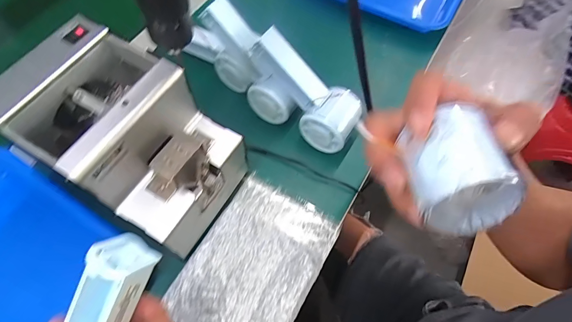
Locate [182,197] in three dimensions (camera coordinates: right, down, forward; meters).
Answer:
(-0.094, 0.033, 0.312)

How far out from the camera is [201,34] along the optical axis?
43.1 centimetres

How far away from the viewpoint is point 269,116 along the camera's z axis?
1.418 ft

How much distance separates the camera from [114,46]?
12.46 inches

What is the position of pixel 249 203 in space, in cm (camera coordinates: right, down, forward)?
(-4.1, 4.8, 39.1)

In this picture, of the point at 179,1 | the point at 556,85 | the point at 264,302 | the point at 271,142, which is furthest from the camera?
the point at 556,85

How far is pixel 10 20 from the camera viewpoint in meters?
0.54

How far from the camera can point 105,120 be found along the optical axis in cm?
26.5

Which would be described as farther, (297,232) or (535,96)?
(535,96)

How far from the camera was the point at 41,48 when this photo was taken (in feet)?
0.97

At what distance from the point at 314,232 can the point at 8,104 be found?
0.30 meters

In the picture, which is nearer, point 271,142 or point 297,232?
point 297,232

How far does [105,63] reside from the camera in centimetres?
31.7

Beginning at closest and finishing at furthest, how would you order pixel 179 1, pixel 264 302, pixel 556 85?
1. pixel 179 1
2. pixel 264 302
3. pixel 556 85

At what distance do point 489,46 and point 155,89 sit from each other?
28.40 inches

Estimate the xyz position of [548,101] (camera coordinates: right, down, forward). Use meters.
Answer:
(0.555, -0.125, 0.729)

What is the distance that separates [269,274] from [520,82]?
2.271 feet

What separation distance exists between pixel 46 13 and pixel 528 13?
3.402 ft

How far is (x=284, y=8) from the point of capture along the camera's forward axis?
0.61m

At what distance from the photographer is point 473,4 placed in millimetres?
725

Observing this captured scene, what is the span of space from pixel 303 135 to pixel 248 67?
0.10 metres

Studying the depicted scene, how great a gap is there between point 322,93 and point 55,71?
0.863 feet

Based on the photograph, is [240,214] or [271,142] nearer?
[240,214]
